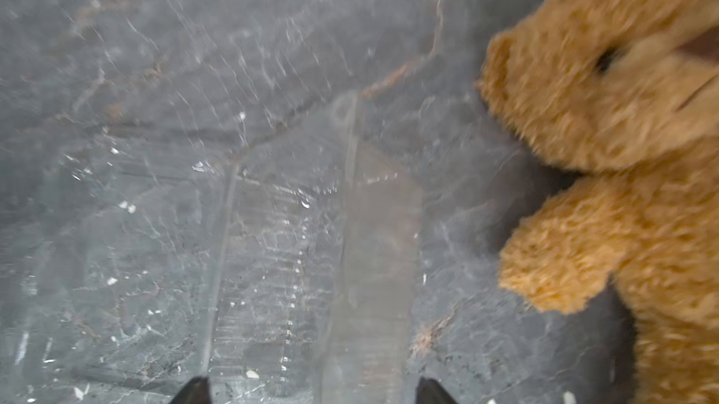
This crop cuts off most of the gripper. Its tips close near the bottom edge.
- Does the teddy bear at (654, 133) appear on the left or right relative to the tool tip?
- right
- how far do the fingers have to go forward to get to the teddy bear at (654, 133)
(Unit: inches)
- 2.9in
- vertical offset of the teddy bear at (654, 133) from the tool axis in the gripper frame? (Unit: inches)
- up: 2.3in
